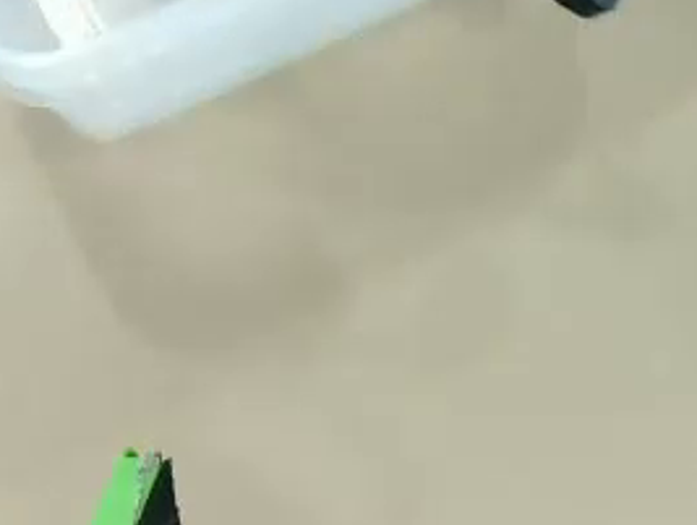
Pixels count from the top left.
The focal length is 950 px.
<question>Next, the distance between the surface at column 134, row 63 and the surface at column 58, row 338.</question>
<answer>roughly 14.2 centimeters</answer>
<question>Which would the camera see as farther away: the surface at column 58, row 338 or the surface at column 134, row 63?</question>
<answer>the surface at column 58, row 338</answer>
<question>Estimate the distance between the camera and the surface at column 254, row 377.</question>
<answer>roughly 40.3 centimeters</answer>
